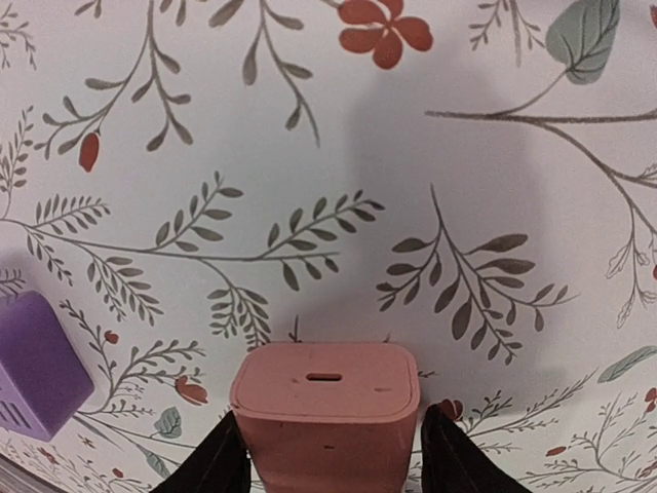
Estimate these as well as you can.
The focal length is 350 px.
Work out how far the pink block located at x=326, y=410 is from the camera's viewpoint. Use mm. 69
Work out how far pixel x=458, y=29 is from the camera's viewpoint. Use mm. 60
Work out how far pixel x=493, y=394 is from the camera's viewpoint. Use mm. 91
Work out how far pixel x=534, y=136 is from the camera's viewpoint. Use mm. 66
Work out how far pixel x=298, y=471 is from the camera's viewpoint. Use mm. 75
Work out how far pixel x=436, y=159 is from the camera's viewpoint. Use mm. 70
